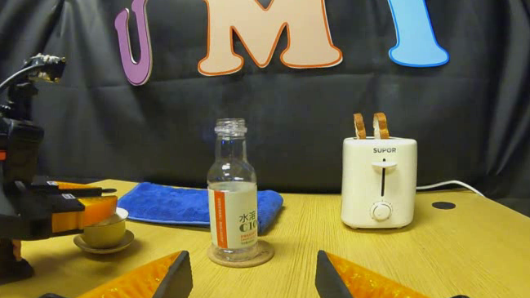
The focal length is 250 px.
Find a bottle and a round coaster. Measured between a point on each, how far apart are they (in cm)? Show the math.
Bottle: at (230, 175), depth ≈ 29.6 cm
Round coaster: at (266, 252), depth ≈ 31.5 cm
Gap across the image ≈ 13.1 cm
Depth gap = 31.5 - 29.6 = 1.9 cm
Total distance = sqrt(gap across the image^2 + depth gap^2) = sqrt(13.1^2 + 1.9^2) = 13.2 cm
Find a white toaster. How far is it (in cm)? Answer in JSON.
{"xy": [379, 160], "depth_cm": 36.9}
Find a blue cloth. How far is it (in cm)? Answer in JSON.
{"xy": [158, 203], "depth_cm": 46.5}
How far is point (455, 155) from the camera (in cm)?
51.6
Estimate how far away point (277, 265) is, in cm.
28.2
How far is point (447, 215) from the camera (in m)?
0.363
